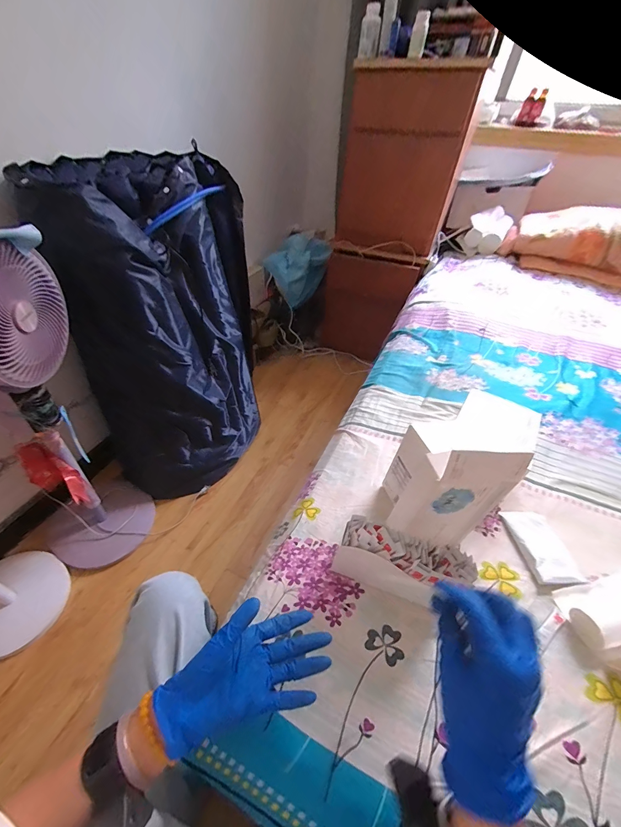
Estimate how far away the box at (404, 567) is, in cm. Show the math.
Endpoints: (341, 541), (473, 584)
True size ≈ 19.0 cm
Size in the image = √((473 - 341)² + (584 - 541)²) = 139 px
Focal length ≈ 340 px
Distance = focal length · true size / size in the image = 340 · 19.0 / 139 = 46.5 cm
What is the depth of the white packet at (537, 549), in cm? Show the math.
Endpoints: (500, 511), (586, 582)
True size ≈ 18.4 cm
Size in the image = √((586 - 500)² + (582 - 511)²) = 112 px
Distance = focal length · true size / size in the image = 340 · 18.4 / 112 = 55.9 cm
